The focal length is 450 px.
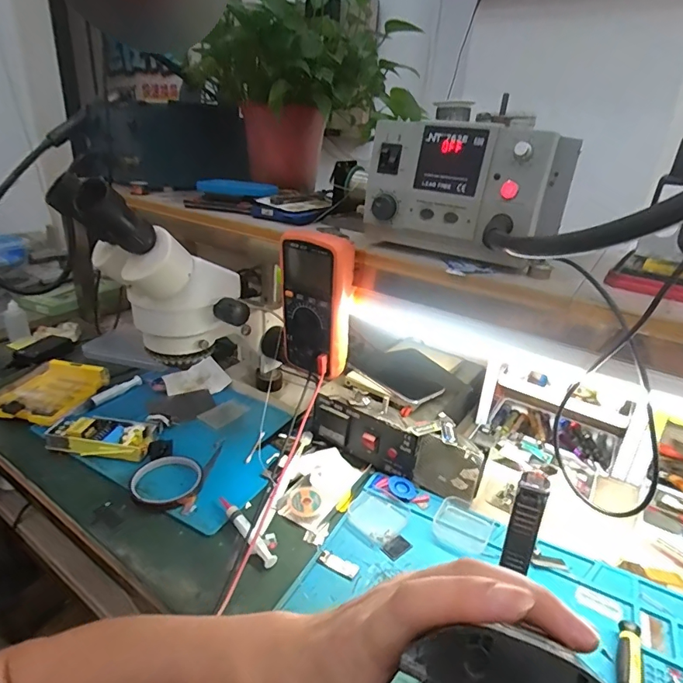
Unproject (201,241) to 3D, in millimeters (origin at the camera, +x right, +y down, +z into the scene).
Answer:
(-220, -157, 712)

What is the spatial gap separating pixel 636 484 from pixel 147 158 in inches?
36.57

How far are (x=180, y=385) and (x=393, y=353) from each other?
36.9cm

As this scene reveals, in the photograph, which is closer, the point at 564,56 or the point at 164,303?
the point at 164,303

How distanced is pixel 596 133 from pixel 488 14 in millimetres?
420

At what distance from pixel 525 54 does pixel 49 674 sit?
144.4 cm

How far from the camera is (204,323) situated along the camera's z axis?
0.564 meters

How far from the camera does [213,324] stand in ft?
1.887

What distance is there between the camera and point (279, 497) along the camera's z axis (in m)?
0.559

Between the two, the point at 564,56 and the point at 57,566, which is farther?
the point at 564,56

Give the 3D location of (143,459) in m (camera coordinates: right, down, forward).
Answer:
(-0.261, 0.156, 0.596)

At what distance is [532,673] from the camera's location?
0.152 meters

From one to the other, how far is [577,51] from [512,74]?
0.165m

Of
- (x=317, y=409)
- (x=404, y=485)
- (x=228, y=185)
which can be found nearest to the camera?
(x=404, y=485)

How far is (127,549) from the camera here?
48.6 cm

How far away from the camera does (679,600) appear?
1.551 feet

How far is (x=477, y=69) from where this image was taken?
1.247 m

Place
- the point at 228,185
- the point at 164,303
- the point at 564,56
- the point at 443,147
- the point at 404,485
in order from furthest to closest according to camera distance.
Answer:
the point at 564,56, the point at 228,185, the point at 404,485, the point at 164,303, the point at 443,147

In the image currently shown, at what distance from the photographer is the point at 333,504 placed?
0.557 metres

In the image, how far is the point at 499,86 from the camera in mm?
1231

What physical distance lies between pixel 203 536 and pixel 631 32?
129.2 centimetres

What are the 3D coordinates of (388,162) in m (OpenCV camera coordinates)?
(0.052, -0.199, 0.504)

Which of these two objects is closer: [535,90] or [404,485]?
[404,485]
